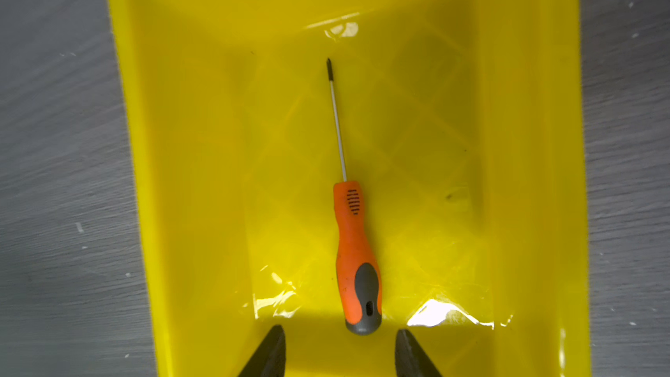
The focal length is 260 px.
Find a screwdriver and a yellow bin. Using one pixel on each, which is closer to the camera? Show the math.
Screwdriver: at (357, 255), depth ≈ 14.5 cm
Yellow bin: at (144, 182), depth ≈ 11.7 cm
Compare the depths: 11.7 < 14.5
Closer: yellow bin
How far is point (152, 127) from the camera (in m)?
0.118
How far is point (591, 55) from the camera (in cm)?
13.0
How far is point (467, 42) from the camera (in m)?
0.142
